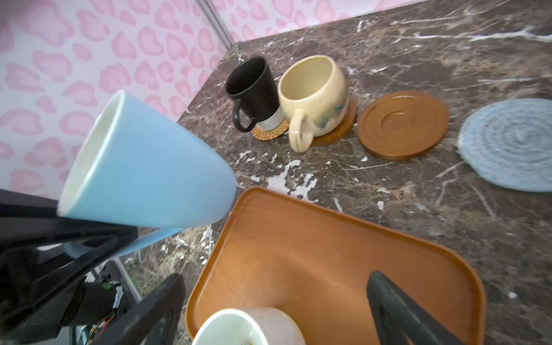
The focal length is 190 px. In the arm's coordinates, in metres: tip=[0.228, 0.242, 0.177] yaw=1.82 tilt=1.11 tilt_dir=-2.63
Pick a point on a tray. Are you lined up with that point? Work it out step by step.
Tray: at (296, 255)
Going straight down, the gripper lands at: (340, 297)
Offset right in the image ≈ -0.050 m
Offset up in the image ≈ 0.047 m
Image right, in the arm's axes = (cos(yaw), sin(yaw)) = (cos(1.82), sin(1.82)) = (-0.247, 0.969)
Image up, in the arm's axes = (-sin(yaw), cos(yaw)) = (-0.969, -0.247)
Move = offset right × image right + offset up × image up = -0.050 × (-0.247, 0.969) + 0.047 × (-0.969, -0.247) = (-0.033, -0.060) m
Goal = tip + move = (0.228, 0.242) + (-0.033, -0.060) = (0.195, 0.182) m
Length of the move = √((-0.033)² + (-0.060)²) = 0.068 m
Lined up (within 0.02 m)? 0.068 ≥ 0.02, so no
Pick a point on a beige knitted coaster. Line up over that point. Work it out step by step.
Beige knitted coaster: at (263, 135)
Going straight down, the gripper lands at: (340, 297)
Offset right in the image ≈ -0.105 m
Offset up in the image ≈ 0.273 m
Image right, in the arm's axes = (cos(yaw), sin(yaw)) = (cos(1.82), sin(1.82)) = (-0.247, 0.969)
Image up, in the arm's axes = (-sin(yaw), cos(yaw)) = (-0.969, -0.247)
Move = offset right × image right + offset up × image up = -0.105 × (-0.247, 0.969) + 0.273 × (-0.969, -0.247) = (-0.239, -0.169) m
Goal = tip + move = (0.228, 0.242) + (-0.239, -0.169) = (-0.011, 0.073) m
Length of the move = √((-0.239)² + (-0.169)²) = 0.293 m
Lined up already (within 0.02 m)? 0.293 ≥ 0.02, so no
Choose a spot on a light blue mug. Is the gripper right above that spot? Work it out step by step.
Light blue mug: at (148, 176)
Going straight down, the gripper lands at: (340, 297)
Offset right in the image ≈ -0.065 m
Offset up in the image ≈ 0.055 m
Image right, in the arm's axes = (cos(yaw), sin(yaw)) = (cos(1.82), sin(1.82)) = (-0.247, 0.969)
Image up, in the arm's axes = (-sin(yaw), cos(yaw)) = (-0.969, -0.247)
Move = offset right × image right + offset up × image up = -0.065 × (-0.247, 0.969) + 0.055 × (-0.969, -0.247) = (-0.037, -0.077) m
Goal = tip + move = (0.228, 0.242) + (-0.037, -0.077) = (0.191, 0.165) m
Length of the move = √((-0.037)² + (-0.077)²) = 0.085 m
Lined up (within 0.02 m)? 0.085 ≥ 0.02, so no
